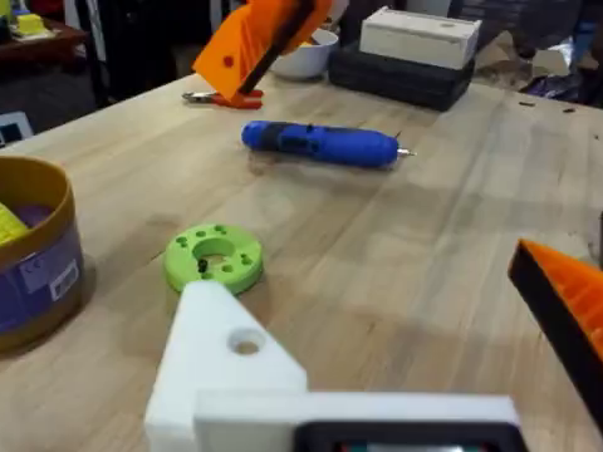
- I'd like the distance from the camera to point <505, 348>. I need it in inches.
- 14.4 in.
- Which is nearest the camera out of point <554, 386> and point <155, 271>?
- Point <554, 386>.
- What's the as-the-crow-flies distance from point <505, 348> to point <130, 310> (inches)?
- 12.1 in.
- What's the camera's distance to point <170, 317> (inches)?
- 14.7 in.
- What's the distance between point <55, 335> and point <170, 317> (inches)?
- 3.4 in.
- Report the depth value at point <55, 335>. I need it in inches.
- 13.9 in.
- Identify whichever of point <337, 30> and point <130, 310> lies farther from the camera.
- Point <337, 30>.
